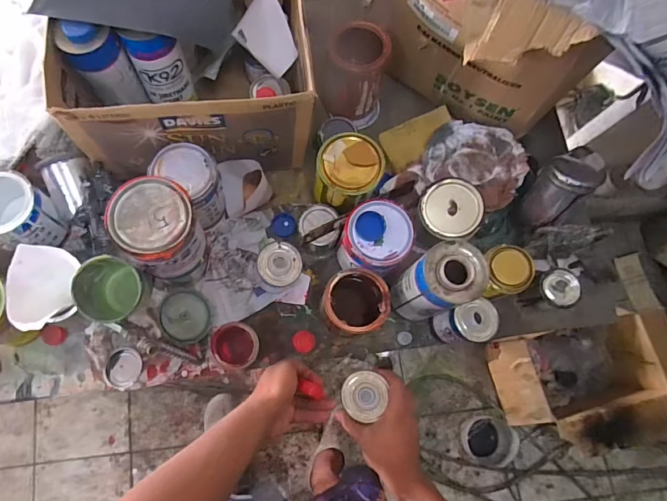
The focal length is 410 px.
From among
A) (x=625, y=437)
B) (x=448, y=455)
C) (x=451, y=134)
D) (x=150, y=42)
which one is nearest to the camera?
(x=150, y=42)

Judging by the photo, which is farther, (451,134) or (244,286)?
(451,134)

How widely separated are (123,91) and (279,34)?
0.913ft

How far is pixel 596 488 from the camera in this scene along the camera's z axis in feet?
4.53

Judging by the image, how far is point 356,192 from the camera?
64.4 cm

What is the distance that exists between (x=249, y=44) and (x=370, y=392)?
595 millimetres

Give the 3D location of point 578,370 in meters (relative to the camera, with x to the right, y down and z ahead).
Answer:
(0.761, 0.380, 1.363)

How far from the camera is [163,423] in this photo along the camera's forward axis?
1229mm

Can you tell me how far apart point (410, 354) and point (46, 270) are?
3.702 feet

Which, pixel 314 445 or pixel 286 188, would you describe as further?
pixel 314 445

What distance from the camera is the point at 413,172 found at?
79.0 cm

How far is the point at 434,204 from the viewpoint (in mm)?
674

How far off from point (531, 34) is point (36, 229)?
2.530ft

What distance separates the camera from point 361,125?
2.680 feet

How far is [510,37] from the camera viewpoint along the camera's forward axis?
1.970 ft

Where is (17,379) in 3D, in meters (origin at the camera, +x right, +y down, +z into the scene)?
(-0.521, 0.213, 0.603)

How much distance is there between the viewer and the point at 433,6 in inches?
26.11

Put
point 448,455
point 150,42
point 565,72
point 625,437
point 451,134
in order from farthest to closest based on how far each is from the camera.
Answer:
1. point 448,455
2. point 625,437
3. point 451,134
4. point 565,72
5. point 150,42

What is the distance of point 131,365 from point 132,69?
485 millimetres

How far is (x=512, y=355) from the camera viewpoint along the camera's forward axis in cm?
118.0

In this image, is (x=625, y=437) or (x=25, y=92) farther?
(x=625, y=437)

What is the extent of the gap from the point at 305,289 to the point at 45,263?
0.41 meters

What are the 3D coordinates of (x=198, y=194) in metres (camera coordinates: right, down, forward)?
(-0.207, -0.085, 0.602)
